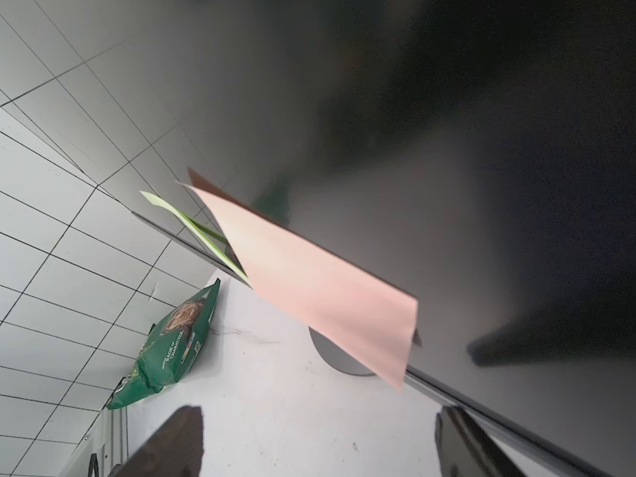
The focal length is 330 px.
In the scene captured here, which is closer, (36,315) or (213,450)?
(213,450)

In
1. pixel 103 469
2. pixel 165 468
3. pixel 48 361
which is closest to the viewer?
pixel 165 468

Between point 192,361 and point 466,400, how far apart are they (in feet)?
1.769

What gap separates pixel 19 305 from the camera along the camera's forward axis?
0.620 metres

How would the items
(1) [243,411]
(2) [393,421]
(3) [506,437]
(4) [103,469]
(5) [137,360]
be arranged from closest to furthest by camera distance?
(3) [506,437]
(2) [393,421]
(1) [243,411]
(5) [137,360]
(4) [103,469]

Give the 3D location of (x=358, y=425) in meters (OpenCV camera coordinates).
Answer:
(0.042, 0.182, 0.340)

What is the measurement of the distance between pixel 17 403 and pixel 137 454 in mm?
874

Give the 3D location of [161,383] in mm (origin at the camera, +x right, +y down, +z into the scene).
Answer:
(-267, 231, 558)

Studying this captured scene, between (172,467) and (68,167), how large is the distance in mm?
697

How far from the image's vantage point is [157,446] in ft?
0.245

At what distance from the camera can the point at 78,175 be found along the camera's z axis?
611 mm

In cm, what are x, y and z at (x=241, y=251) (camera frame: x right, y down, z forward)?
(-3.3, 0.5, 14.1)

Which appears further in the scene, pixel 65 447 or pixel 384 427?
pixel 65 447

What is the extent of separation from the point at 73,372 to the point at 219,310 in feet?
1.215

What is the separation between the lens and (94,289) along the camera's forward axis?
0.680 metres

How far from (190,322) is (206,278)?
0.227 m

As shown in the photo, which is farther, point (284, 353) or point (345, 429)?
point (284, 353)

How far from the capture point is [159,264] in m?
0.736

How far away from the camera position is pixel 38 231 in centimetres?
60.1

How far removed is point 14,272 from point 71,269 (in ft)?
0.270

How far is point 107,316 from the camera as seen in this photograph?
711 millimetres

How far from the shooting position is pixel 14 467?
702 millimetres

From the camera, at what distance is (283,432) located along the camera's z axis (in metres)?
0.398
